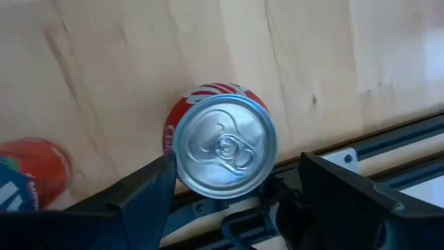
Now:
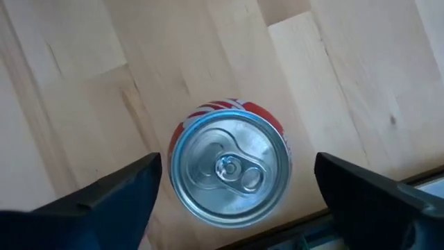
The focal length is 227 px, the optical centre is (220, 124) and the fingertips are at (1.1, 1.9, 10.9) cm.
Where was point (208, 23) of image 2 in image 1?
out of view
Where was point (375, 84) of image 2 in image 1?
[305, 66]
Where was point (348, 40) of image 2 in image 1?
[289, 21]
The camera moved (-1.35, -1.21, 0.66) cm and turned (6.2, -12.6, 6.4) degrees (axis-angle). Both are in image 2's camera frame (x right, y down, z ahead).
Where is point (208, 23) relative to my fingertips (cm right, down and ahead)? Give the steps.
In image 1: out of view, so can't triangulate
Depth ~ 22.3 cm
Right of the camera = (x - centre x) * depth / focal length = (208 - 220) * 22.3 / 227 = -1.2 cm
Down from the camera = (y - centre y) * depth / focal length = (23 - 124) * 22.3 / 227 = -9.9 cm
Offset = (right, down, depth) - fingertips = (-1.2, -9.9, 22.3) - (1.1, 1.9, 10.9) = (-2.3, -11.8, 11.4) cm
Between the fingers? no
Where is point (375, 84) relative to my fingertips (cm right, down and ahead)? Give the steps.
In image 1: (305, 66)
Lens distortion: small, but there's too little parallax to triangulate reliably
Depth ~ 22.2 cm
Right of the camera ~ 15.4 cm
Down from the camera ~ -4.0 cm
Offset = (right, down, depth) - fingertips = (15.4, -4.0, 22.2) - (1.1, 1.9, 10.9) = (14.3, -5.9, 11.3) cm
Between the fingers? no
